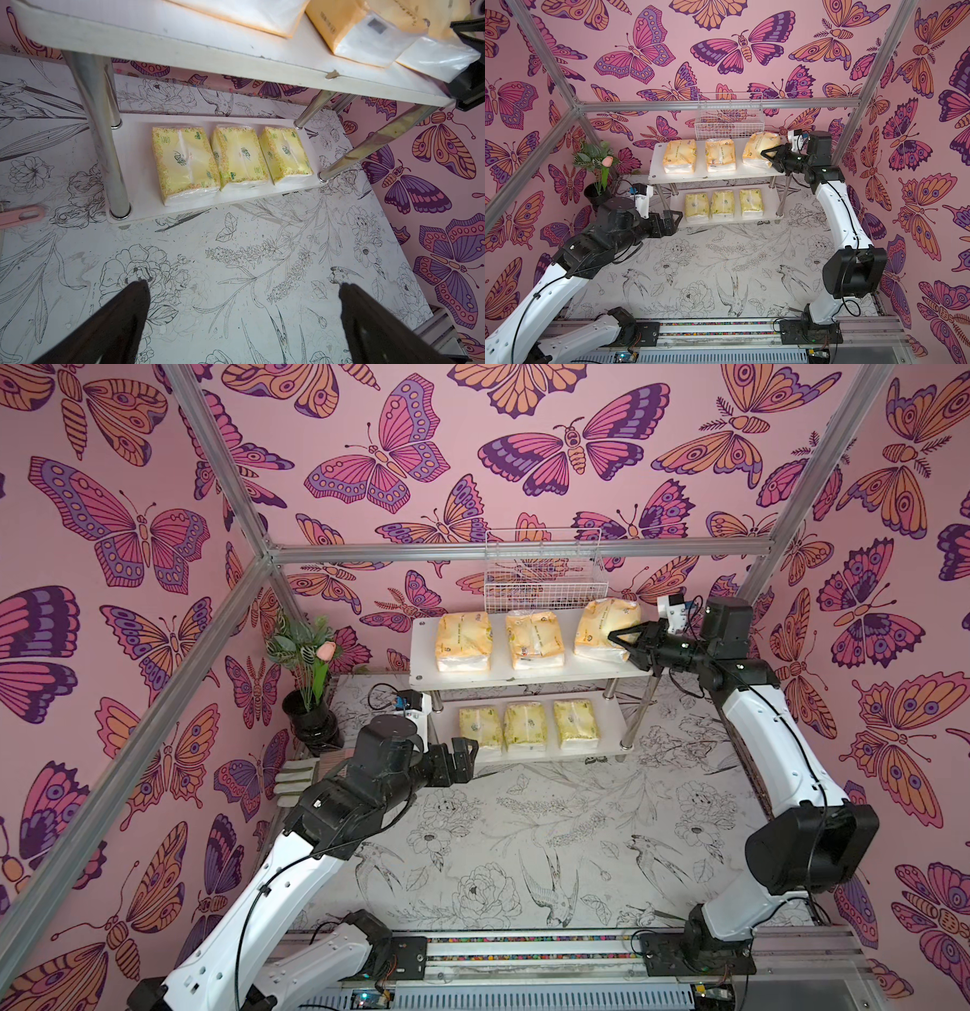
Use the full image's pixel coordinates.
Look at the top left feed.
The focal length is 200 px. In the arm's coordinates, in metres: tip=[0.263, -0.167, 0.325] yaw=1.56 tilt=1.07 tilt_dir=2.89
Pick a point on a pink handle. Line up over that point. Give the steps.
Pink handle: at (4, 217)
Going straight down, the gripper lands at: (169, 307)
Gap right in the image ≈ -0.250 m
Gap up in the image ≈ 0.103 m
Image right, in the arm's axes = (cos(yaw), sin(yaw)) = (cos(1.56), sin(1.56)) = (0.011, 1.000)
Image up, in the arm's axes = (-sin(yaw), cos(yaw)) = (-1.000, 0.011)
Move = gap right * image right + gap up * image up = -0.250 * (0.011, 1.000) + 0.103 * (-1.000, 0.011) = (-0.106, -0.249) m
New position = tip + move = (0.263, -0.167) + (-0.106, -0.249) = (0.157, -0.416) m
Length of the move = sqrt((-0.106)^2 + (-0.249)^2) = 0.271 m
Lined up to begin with (within 0.02 m)? 0.271 >= 0.02, so no
